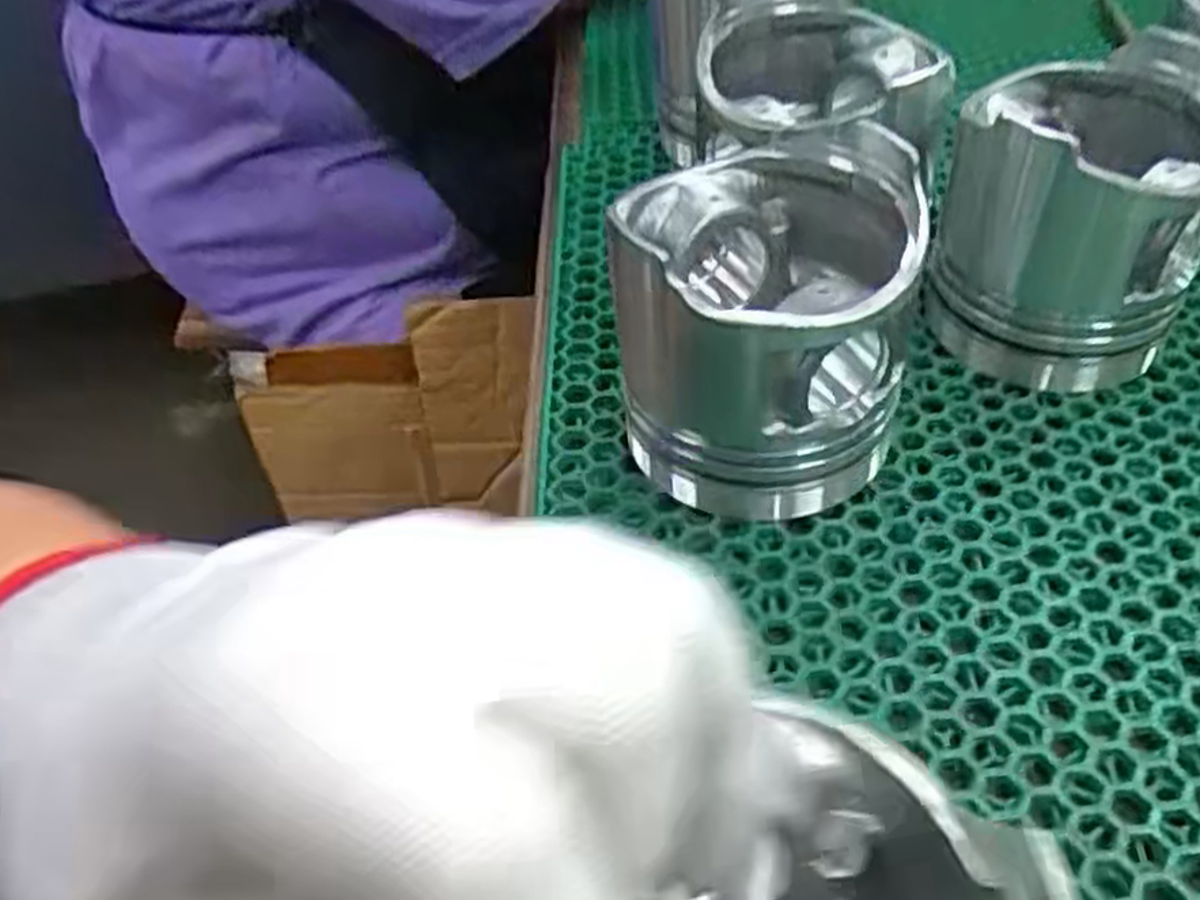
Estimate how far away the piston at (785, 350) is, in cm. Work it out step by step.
Edges: (776, 140), (776, 521)
Physical size: about 12.0 cm
Apparent size = 521 - 140 = 381 px
Focal length: about 970 px
Depth = focal length * physical size / apparent size = 970 * 12.0 / 381 = 30.6 cm
